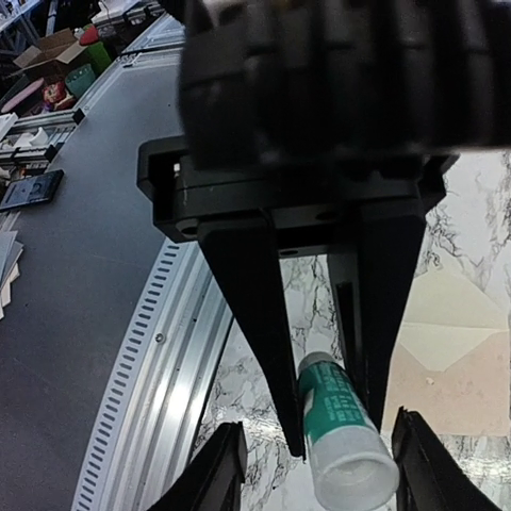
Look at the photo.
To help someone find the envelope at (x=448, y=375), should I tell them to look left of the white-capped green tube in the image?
No
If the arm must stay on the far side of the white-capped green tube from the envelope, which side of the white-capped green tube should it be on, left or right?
Left
